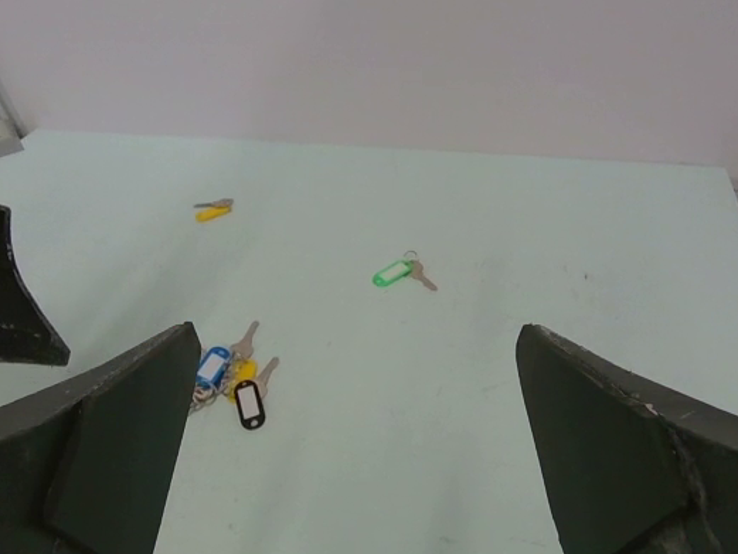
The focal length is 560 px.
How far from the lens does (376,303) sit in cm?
56.9

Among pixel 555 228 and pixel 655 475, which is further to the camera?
pixel 555 228

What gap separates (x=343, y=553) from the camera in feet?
1.285

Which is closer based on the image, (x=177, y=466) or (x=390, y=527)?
(x=390, y=527)

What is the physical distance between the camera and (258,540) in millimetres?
404

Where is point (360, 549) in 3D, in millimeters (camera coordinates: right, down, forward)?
(-6, 193, 393)

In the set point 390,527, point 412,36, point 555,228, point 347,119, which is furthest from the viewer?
point 347,119

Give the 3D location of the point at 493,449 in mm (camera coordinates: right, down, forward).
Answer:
(98, 137, 440)

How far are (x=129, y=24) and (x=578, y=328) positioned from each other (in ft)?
2.335

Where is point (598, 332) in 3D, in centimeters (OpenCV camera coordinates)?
(21.2, 5.1, 51.5)

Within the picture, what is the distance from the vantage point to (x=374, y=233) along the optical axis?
0.650 m

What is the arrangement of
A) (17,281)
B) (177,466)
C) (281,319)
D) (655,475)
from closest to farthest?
(655,475) < (17,281) < (177,466) < (281,319)

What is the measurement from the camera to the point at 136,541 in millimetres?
109

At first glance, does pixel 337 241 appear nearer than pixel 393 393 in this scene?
No

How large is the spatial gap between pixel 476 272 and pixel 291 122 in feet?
1.257

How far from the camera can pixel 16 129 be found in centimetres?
96.6

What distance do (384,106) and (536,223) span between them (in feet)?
0.865

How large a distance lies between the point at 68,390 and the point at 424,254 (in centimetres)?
53.4

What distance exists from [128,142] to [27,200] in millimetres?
177

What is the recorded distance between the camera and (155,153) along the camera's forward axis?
83.9 centimetres

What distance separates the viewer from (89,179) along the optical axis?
0.805 meters

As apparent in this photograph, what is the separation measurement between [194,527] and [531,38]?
1.988 feet

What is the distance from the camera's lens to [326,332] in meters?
0.547
